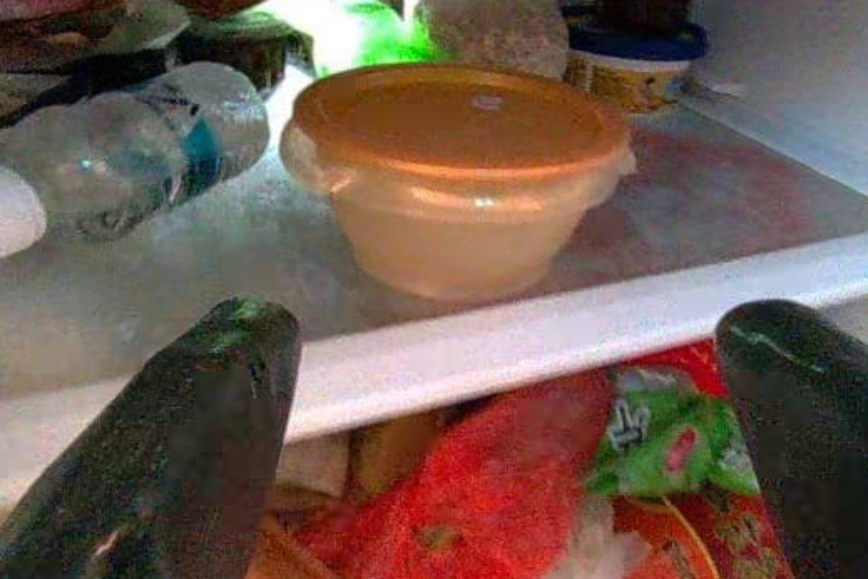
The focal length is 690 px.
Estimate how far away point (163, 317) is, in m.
0.237
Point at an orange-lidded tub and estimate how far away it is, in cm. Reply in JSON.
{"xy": [459, 174], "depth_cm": 21.8}
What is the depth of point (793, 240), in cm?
33.7
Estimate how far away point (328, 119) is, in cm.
23.8
